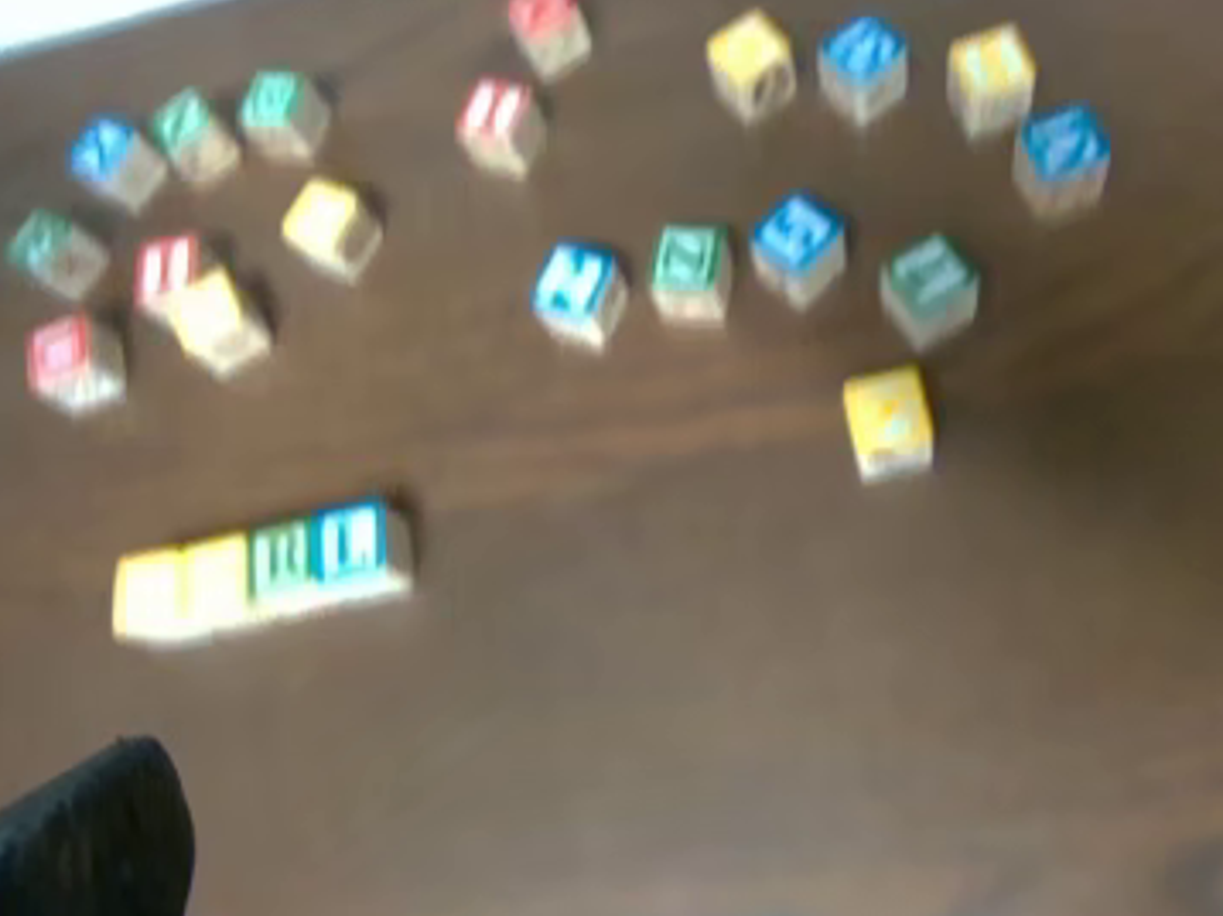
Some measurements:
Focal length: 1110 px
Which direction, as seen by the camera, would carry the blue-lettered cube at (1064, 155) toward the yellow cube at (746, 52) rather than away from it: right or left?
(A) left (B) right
A
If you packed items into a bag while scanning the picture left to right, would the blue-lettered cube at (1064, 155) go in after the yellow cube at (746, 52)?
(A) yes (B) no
A
